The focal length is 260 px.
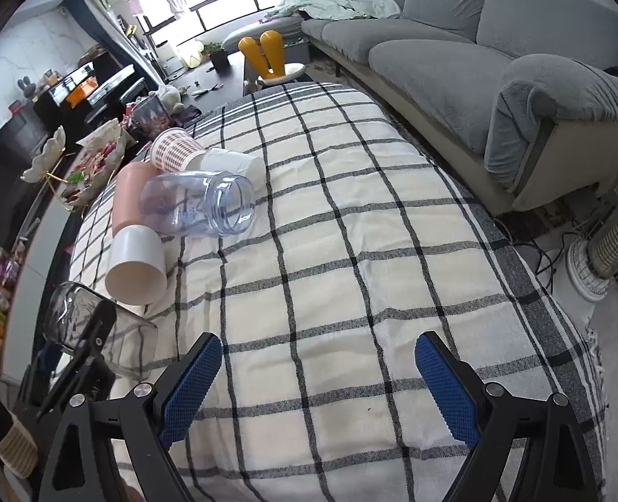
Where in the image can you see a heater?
(613, 234)

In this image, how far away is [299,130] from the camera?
0.335 m

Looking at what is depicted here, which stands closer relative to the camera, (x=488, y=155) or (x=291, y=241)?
(x=291, y=241)

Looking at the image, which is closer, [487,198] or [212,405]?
[212,405]

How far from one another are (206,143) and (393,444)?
0.453 metres

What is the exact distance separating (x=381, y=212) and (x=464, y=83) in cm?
57.0

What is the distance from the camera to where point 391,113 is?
1.099 meters

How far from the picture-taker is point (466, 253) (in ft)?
0.625

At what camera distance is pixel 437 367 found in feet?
0.282

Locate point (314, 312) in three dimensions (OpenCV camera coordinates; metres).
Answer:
(0.004, 0.047, 0.199)

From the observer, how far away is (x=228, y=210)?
226mm

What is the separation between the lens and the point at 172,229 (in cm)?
24.8

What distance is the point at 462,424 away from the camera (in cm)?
6.1

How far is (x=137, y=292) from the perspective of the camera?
0.226 metres

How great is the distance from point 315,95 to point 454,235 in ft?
1.075

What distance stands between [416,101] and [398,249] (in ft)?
2.292

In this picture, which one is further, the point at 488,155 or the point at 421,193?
the point at 488,155

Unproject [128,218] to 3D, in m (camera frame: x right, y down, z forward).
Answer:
(-0.207, -0.040, 0.249)
